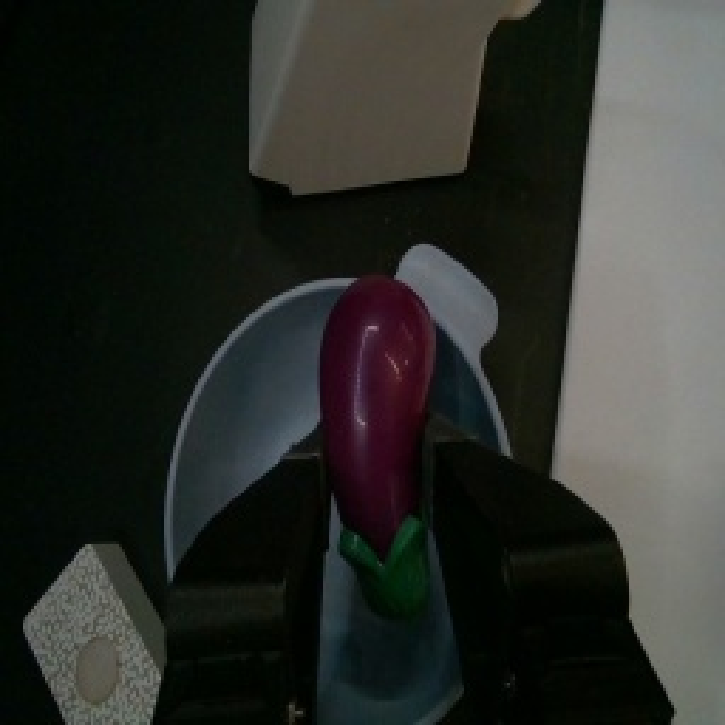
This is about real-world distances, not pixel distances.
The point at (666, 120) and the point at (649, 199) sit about 3 centimeters from each other.
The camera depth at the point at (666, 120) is 22 centimeters.
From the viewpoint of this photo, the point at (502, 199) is 23 centimeters away.
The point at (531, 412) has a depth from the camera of 21 centimeters.
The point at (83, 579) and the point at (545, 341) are 23 centimeters apart.
